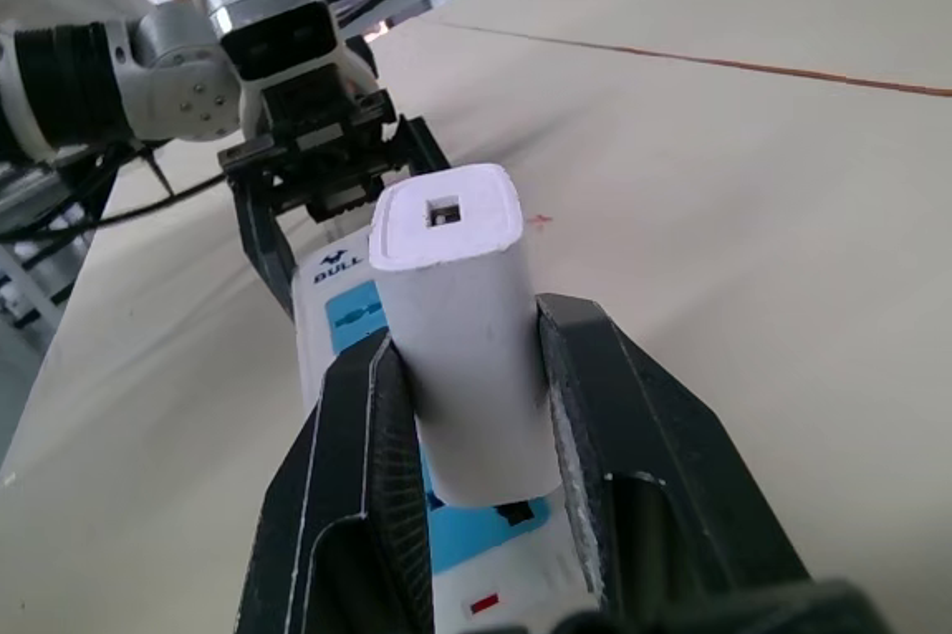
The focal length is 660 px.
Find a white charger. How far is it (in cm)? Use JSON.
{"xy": [446, 229], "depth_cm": 9.1}
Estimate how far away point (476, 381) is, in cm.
9.0
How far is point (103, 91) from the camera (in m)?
0.297
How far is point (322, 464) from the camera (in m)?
0.068
